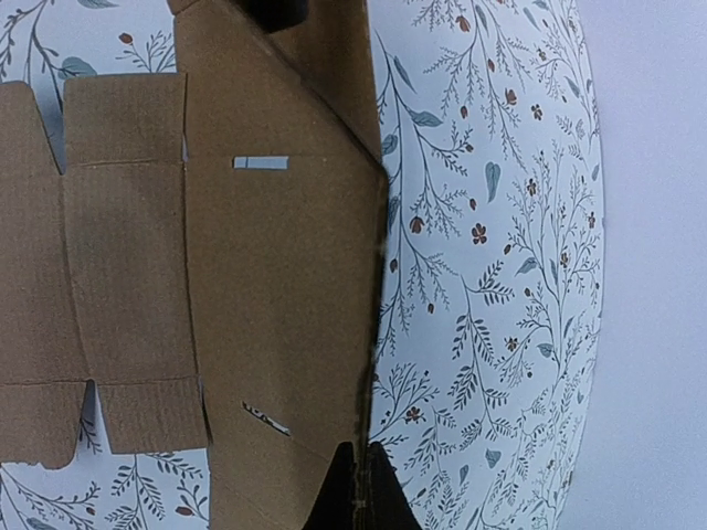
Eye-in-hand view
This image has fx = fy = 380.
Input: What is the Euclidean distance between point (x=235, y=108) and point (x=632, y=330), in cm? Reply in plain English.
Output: About 45.9 centimetres apart.
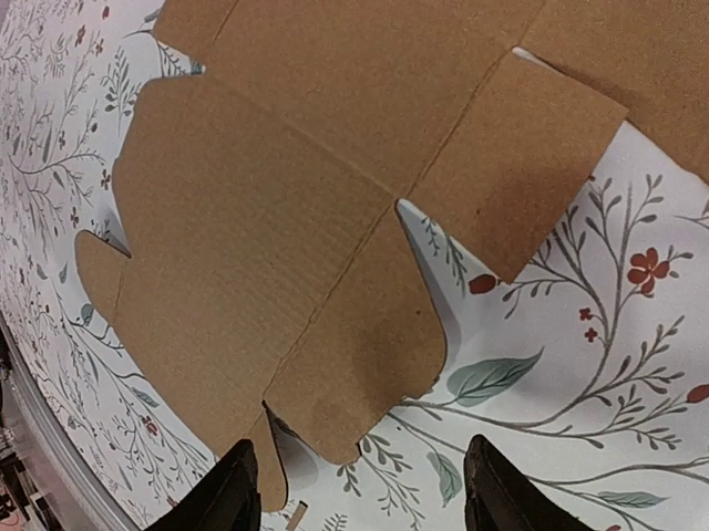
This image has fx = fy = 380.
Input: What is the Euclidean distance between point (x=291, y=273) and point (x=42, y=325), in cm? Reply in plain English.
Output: About 31.2 centimetres apart.
